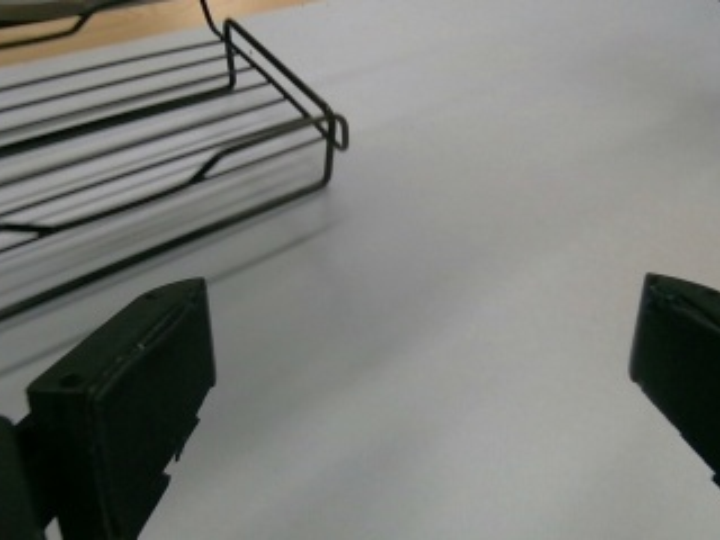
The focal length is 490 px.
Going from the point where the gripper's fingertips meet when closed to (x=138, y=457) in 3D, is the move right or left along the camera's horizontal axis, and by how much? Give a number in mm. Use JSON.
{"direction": "left", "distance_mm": 42}

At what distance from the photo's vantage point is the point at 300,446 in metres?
0.173

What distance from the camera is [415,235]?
0.797ft

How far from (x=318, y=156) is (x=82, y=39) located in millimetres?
231

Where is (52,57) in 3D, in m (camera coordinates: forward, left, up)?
(0.321, 0.200, 0.139)

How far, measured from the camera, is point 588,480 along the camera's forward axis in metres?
0.172

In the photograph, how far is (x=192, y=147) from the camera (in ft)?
0.895

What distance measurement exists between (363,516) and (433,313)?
8.7 cm

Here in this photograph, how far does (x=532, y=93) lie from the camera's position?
1.113ft

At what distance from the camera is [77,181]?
0.815 ft

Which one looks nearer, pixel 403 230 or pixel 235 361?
pixel 235 361

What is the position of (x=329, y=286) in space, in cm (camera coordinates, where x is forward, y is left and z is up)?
(21.9, 1.3, -0.8)

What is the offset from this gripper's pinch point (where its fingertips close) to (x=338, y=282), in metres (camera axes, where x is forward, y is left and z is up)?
(0.108, 0.022, 0.002)

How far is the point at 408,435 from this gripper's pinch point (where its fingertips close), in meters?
0.084

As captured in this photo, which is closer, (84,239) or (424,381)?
(424,381)

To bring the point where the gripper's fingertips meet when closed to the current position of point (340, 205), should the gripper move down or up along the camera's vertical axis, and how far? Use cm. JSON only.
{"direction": "up", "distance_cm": 4.0}

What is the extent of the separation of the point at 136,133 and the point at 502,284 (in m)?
0.215

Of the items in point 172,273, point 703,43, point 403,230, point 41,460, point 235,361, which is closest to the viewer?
point 41,460

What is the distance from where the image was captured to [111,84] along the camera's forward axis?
0.999 feet

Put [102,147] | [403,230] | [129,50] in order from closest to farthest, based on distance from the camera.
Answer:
[403,230] → [102,147] → [129,50]

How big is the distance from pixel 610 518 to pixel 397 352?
3.73 inches

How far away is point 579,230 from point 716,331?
196 millimetres

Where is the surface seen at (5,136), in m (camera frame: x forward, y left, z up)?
(0.267, 0.191, 0.072)

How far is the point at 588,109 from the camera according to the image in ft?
1.091

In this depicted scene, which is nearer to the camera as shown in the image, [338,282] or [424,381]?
[424,381]

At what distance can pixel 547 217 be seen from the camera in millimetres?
259

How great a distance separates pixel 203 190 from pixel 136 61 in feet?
0.451
